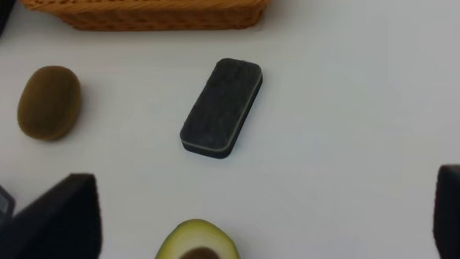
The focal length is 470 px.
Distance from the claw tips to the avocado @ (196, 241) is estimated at 26.1 cm.
